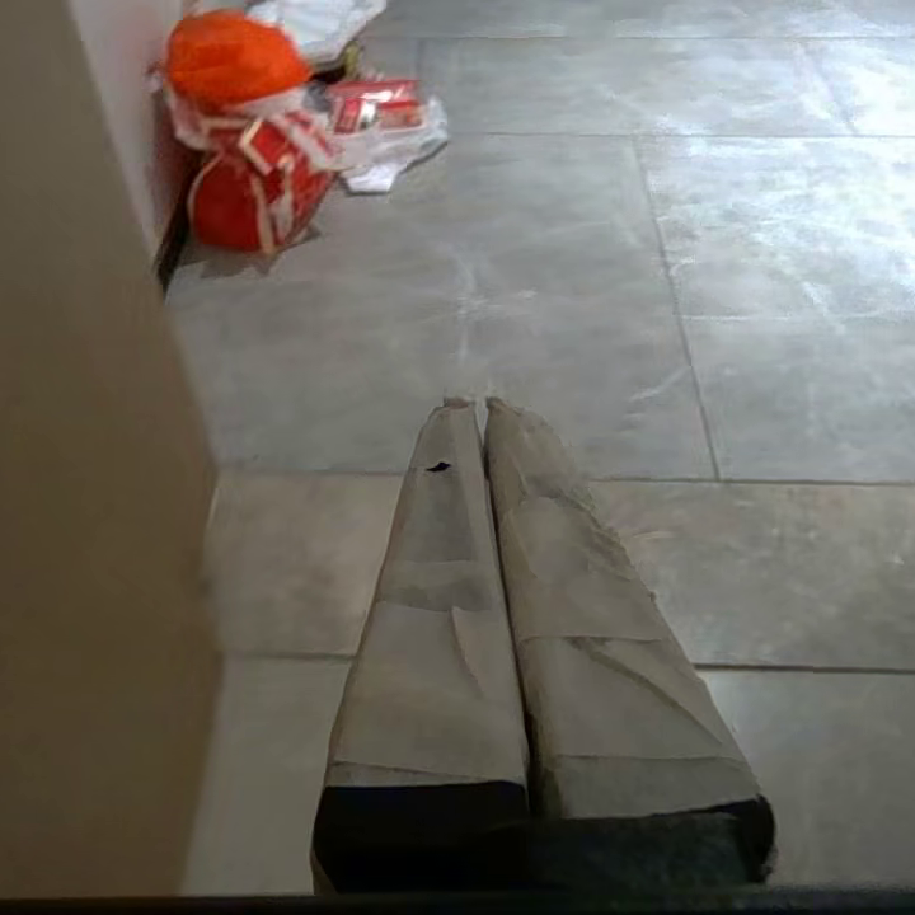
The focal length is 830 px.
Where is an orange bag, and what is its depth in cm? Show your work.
Position in the image: (234, 65)
Edges: (167, 72), (290, 40)
Size in pixels = √((290 − 167)² + (72 − 40)²) = 127 px
Physical size ≈ 17.5 cm
Depth = focal length × physical size ÷ size in pixels = 830 × 17.5 ÷ 127 = 114.4 cm
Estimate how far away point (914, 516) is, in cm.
95.0
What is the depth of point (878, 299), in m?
1.199
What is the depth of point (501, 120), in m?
1.545
